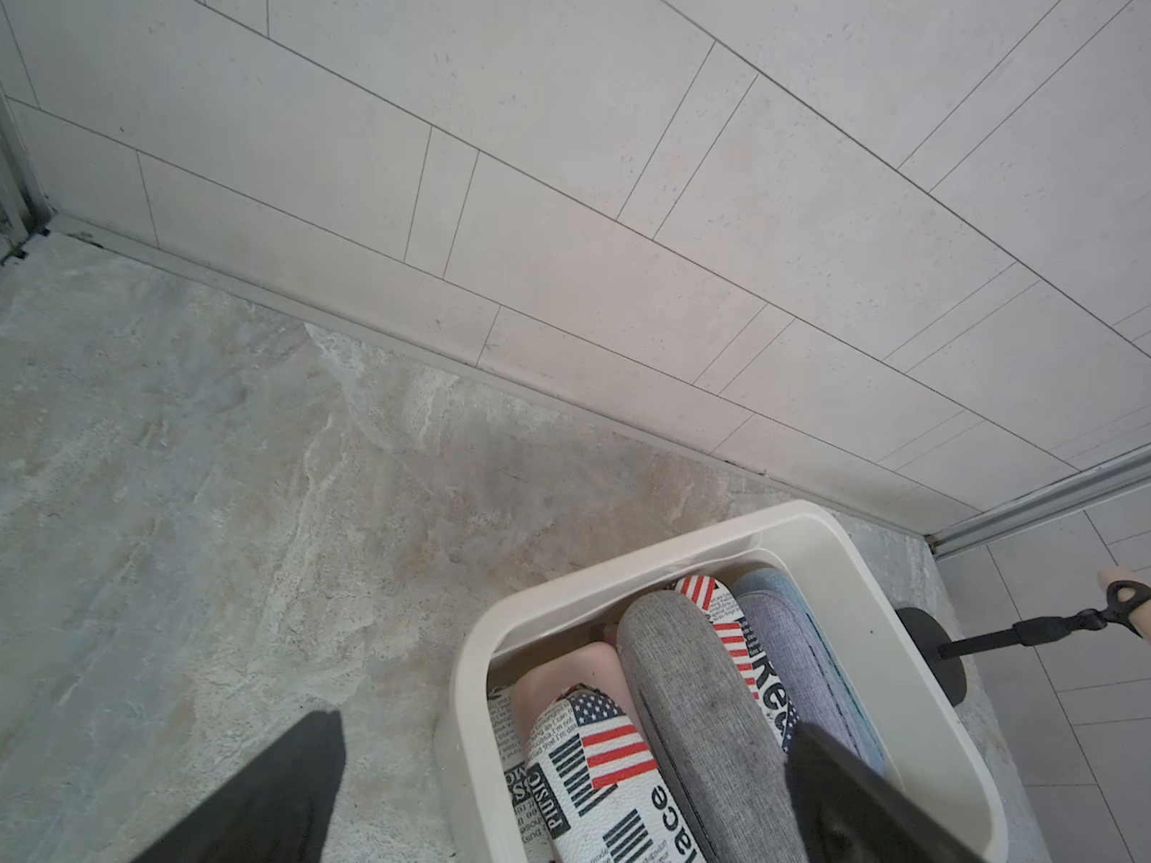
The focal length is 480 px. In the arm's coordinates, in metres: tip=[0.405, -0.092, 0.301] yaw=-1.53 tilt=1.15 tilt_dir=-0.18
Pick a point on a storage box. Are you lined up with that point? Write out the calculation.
Storage box: pixel (794, 537)
Going straight down, the gripper lands at: (367, 797)
Error right in the picture ~ 0.259 m
Error up in the picture ~ 0.155 m
Picture right, in the arm's axes = (cos(yaw), sin(yaw)) = (cos(-1.53), sin(-1.53)) = (0.041, -0.999)
Picture up, in the arm's axes = (-sin(yaw), cos(yaw)) = (0.999, 0.041)
Move = error right * picture right + error up * picture up = 0.259 * (0.041, -0.999) + 0.155 * (0.999, 0.041) = (0.165, -0.252) m
Goal = tip + move = (0.405, -0.092) + (0.165, -0.252) = (0.570, -0.344) m
Length of the move = sqrt(0.165**2 + (-0.252)**2) = 0.301 m
Lined up (within 0.02 m)? 0.301 >= 0.02, so no
